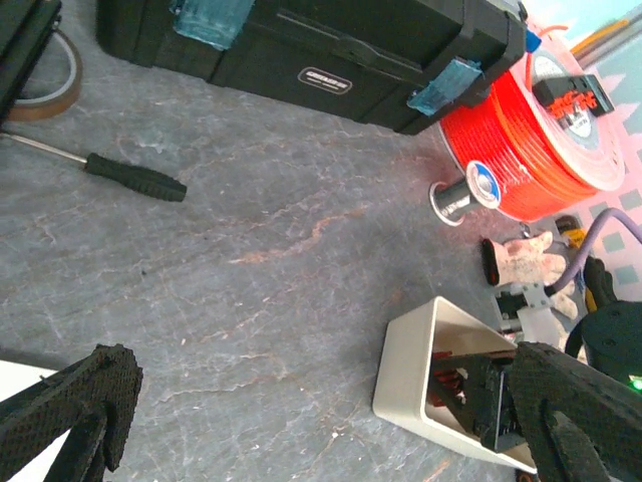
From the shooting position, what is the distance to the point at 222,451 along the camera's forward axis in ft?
0.917

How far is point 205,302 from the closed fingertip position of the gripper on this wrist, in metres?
0.239

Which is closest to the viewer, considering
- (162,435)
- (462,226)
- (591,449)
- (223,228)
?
(591,449)

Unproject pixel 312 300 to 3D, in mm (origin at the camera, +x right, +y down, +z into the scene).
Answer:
(-13, 52, 367)

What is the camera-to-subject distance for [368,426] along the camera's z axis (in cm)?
35.0

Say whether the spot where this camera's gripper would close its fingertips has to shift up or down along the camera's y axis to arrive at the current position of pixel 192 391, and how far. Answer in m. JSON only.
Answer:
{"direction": "down", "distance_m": 0.073}

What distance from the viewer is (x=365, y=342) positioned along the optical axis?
1.253ft

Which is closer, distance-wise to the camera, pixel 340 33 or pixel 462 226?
pixel 340 33

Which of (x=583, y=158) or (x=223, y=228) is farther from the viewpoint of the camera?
(x=583, y=158)

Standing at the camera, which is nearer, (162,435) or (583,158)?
(162,435)

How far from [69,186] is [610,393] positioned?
33.6cm

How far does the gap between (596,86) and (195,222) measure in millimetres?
681

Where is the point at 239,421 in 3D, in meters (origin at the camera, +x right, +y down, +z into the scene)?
(-0.066, 0.132, 0.293)

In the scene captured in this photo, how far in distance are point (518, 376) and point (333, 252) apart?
31.3 centimetres

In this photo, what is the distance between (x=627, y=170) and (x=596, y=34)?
25.4 cm

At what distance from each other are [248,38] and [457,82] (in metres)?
0.237

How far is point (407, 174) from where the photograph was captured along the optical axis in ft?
1.696

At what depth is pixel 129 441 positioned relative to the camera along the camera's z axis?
0.253 meters

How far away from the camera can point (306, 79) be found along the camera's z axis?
408 mm

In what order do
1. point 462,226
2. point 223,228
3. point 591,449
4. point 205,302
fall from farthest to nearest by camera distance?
1. point 462,226
2. point 223,228
3. point 205,302
4. point 591,449

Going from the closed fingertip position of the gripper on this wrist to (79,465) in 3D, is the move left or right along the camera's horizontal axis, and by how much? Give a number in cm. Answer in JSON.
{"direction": "left", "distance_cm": 5.2}

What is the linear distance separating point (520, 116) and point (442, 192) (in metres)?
0.143

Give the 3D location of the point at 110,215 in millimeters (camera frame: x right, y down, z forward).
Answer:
(-166, -23, 298)

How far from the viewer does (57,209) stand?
0.280 meters

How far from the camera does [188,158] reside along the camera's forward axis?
0.352m

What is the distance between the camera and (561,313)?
23.80 inches

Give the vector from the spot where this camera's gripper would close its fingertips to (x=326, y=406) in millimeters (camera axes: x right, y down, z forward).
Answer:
(-1, 105, 240)
